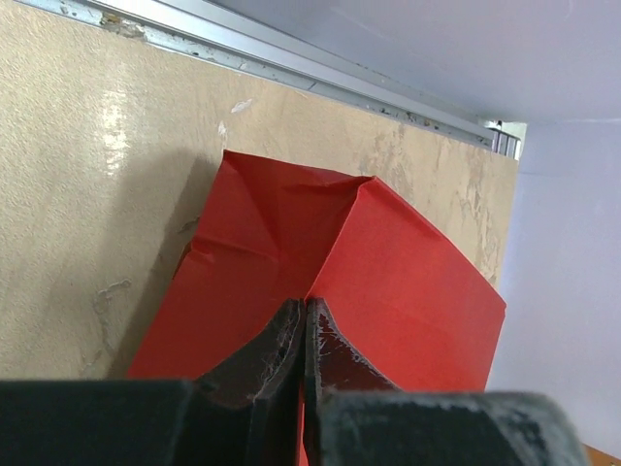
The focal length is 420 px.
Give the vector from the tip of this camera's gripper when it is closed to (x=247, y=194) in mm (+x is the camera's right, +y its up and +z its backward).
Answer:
(-26, 42, -38)

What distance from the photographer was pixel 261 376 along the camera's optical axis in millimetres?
79

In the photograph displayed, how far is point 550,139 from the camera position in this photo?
0.504 metres

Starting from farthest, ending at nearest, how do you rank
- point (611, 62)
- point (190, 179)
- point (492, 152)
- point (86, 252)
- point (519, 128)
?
point (519, 128) → point (492, 152) → point (611, 62) → point (190, 179) → point (86, 252)

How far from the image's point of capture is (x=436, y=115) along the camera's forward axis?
0.387 meters

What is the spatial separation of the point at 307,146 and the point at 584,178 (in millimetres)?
398

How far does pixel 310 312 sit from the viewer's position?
0.125 m

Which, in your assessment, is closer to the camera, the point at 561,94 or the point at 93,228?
the point at 93,228

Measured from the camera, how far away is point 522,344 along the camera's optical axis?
1.707 ft

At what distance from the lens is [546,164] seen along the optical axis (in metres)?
0.507

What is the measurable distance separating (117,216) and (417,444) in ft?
0.577

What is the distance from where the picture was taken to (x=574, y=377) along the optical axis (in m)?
0.482

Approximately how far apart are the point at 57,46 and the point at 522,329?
550 mm

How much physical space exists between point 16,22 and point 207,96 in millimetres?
75

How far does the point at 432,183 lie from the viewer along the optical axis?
0.362 m

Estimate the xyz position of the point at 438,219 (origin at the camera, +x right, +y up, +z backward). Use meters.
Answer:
(0.118, 0.012, -0.380)

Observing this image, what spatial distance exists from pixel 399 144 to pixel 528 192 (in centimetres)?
29.3

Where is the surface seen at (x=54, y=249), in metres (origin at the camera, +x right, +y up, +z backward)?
(-0.099, -0.007, -0.165)

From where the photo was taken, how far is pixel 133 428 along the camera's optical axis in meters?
0.031

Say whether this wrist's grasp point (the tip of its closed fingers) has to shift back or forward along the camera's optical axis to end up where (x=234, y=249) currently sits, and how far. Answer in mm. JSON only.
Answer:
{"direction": "forward", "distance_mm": 31}

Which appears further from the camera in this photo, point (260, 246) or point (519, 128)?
point (519, 128)

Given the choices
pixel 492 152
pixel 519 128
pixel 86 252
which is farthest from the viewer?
pixel 519 128

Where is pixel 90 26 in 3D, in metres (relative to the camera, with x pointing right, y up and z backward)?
(-0.083, 0.078, -0.162)

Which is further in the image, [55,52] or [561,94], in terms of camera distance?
[561,94]

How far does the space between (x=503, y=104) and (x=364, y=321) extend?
14.21 inches

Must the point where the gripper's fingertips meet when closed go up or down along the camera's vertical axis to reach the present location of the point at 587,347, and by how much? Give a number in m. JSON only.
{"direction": "down", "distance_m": 0.109}

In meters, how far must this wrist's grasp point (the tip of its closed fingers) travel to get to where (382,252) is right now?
0.051
